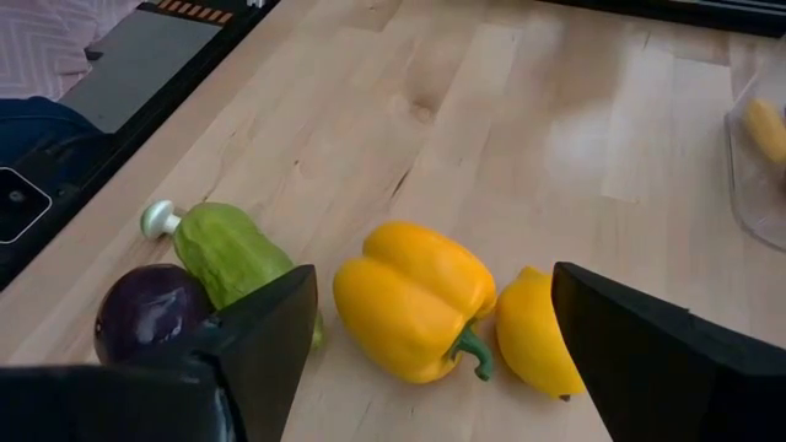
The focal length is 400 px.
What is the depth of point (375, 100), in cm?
36.4
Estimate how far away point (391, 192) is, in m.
0.31
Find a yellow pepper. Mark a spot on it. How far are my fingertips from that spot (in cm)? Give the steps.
Where the fingertips would meet: at (429, 290), depth ≈ 10.9 cm
Yellow pepper: at (413, 290), depth ≈ 19.4 cm
Ahead = object depth - fingertip depth = 19.4 - 10.9 = 8.5 cm
Right of the fingertips ≈ 0.1 cm
Down from the fingertips ≈ 1.4 cm
Straight-line distance = √(ahead² + right² + down²) = √(8.5² + 0.1² + 1.4²) = 8.6 cm
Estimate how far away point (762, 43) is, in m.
0.38
